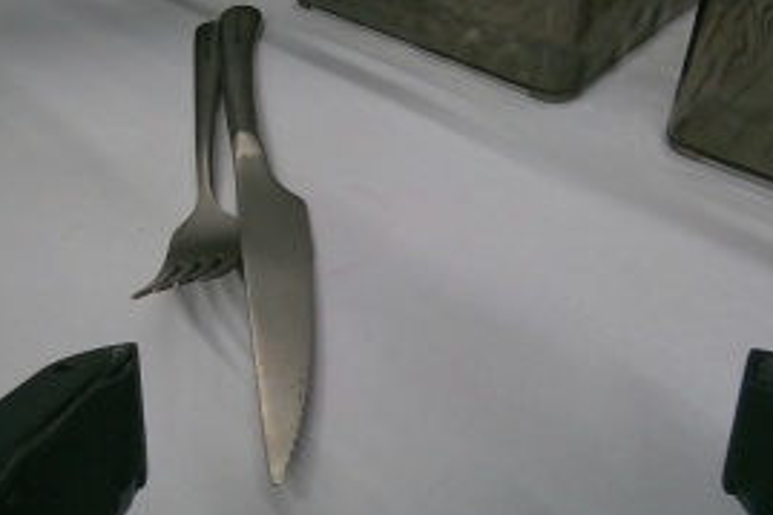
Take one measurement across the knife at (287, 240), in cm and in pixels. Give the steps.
Actual span ≈ 2.0 cm
Edges: (243, 246), (312, 238)
Span in the image = √((312 − 243)² + (246 − 238)²) = 69 px
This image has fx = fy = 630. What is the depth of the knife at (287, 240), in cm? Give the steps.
Distance from the camera = focal length × actual span ÷ span in the image = 630 × 2.0 ÷ 69 = 18.3 cm
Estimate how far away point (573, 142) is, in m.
0.199
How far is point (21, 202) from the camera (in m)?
0.215
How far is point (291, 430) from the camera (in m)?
0.142
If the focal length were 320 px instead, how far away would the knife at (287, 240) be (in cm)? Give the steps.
Distance from the camera = focal length × actual span ÷ span in the image = 320 × 2.0 ÷ 69 = 9.3 cm
